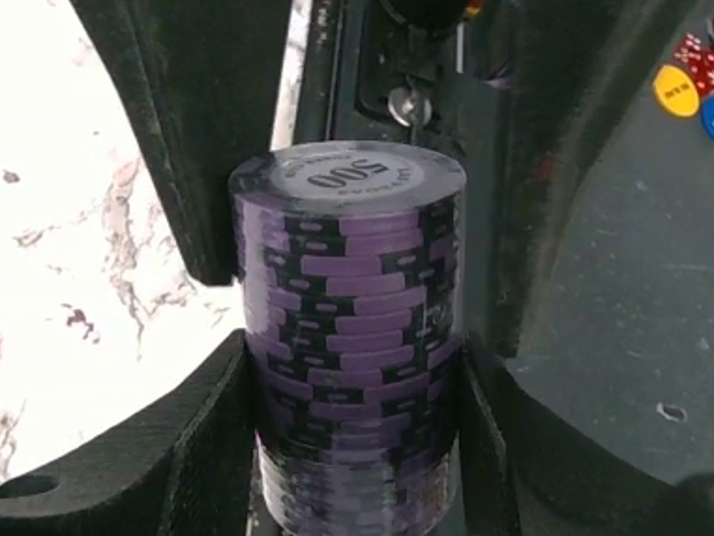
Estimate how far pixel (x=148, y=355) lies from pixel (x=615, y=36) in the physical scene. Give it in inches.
13
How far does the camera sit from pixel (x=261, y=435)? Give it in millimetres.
128
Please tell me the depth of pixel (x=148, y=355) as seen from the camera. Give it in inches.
15
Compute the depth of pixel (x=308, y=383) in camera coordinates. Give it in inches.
5
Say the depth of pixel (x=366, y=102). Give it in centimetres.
47
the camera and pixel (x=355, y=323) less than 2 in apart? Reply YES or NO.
NO
